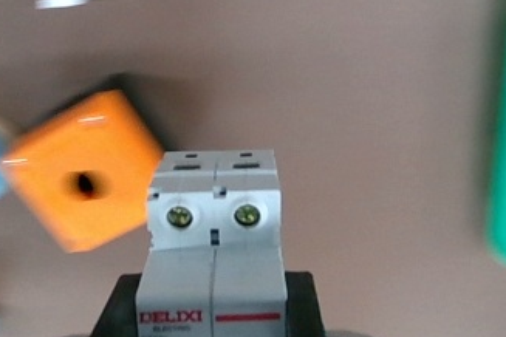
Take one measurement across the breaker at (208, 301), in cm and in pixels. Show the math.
True size ≈ 3.5 cm
Edge pixels: (137, 305), (285, 297)
Size in the image = √((285 - 137)² + (305 - 297)²) = 148 px
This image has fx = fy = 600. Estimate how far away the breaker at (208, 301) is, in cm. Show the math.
Depth = focal length × true size / size in the image = 600 × 3.5 / 148 = 14.2 cm
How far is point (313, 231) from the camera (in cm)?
44.2
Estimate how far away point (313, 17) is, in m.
0.38
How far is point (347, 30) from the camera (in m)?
0.38
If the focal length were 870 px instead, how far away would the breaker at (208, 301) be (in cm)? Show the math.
Depth = focal length × true size / size in the image = 870 × 3.5 / 148 = 20.6 cm
